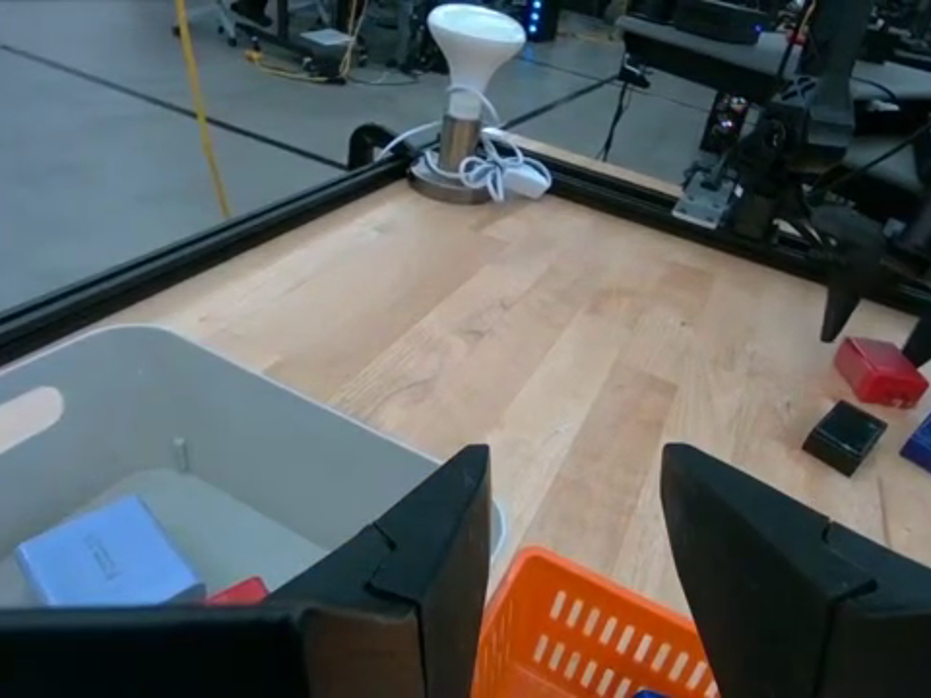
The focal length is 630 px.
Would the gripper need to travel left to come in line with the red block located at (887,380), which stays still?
No

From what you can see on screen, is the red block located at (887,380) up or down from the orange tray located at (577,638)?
Up

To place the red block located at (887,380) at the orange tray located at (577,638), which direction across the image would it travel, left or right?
Left

